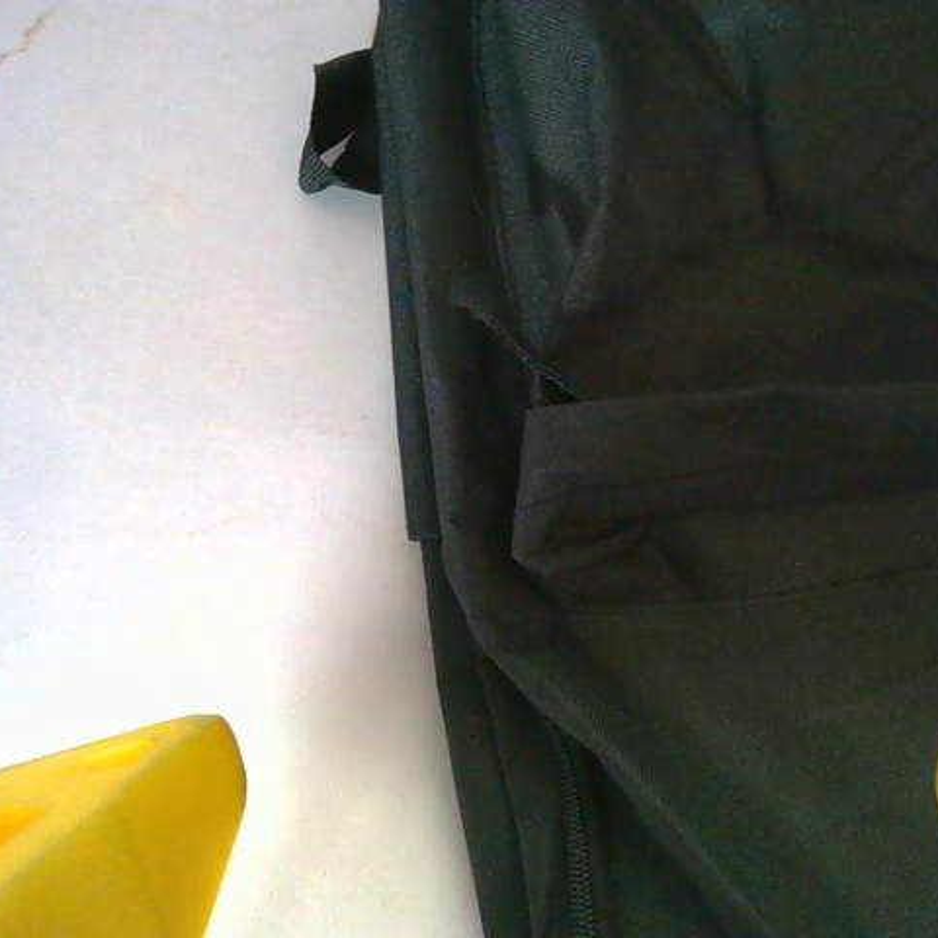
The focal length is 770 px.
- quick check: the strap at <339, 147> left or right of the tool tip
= left
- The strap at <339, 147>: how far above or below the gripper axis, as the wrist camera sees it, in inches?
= 2.3 up
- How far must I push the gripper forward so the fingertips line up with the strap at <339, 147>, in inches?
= 8.3
